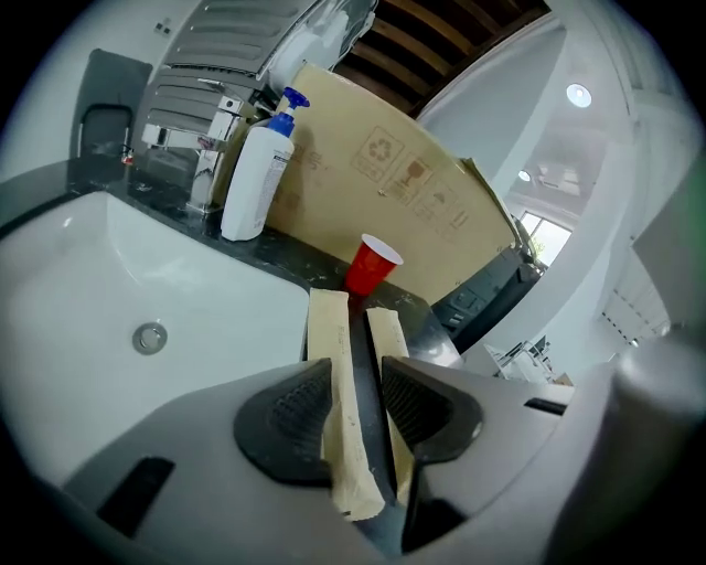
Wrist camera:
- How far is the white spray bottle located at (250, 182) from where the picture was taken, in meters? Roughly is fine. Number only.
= 0.17
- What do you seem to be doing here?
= Apparently reaching for the red cup
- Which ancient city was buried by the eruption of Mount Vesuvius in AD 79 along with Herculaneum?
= Pompeii
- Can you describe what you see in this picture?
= My gripper is over a dark countertop beside a white sink, with a red cup, a white pump bottle with a blue top, a faucet and a large cardboard box nearby.
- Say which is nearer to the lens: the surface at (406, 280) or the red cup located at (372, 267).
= red cup located at (372, 267)
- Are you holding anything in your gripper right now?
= Nothing that I can clearly see
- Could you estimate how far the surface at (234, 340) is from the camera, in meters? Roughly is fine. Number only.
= 0.11
